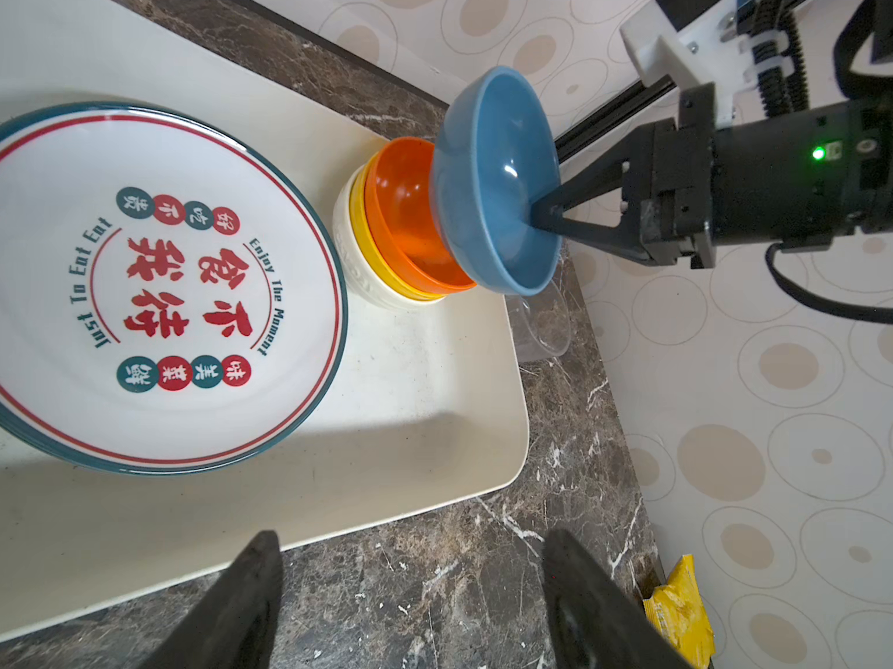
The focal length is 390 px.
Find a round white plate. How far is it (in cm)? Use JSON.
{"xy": [130, 285], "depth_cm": 21.6}
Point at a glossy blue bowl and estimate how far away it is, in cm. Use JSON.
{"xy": [493, 182], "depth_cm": 26.4}
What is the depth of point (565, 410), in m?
0.519
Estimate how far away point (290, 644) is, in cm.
23.8
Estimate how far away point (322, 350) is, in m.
0.268
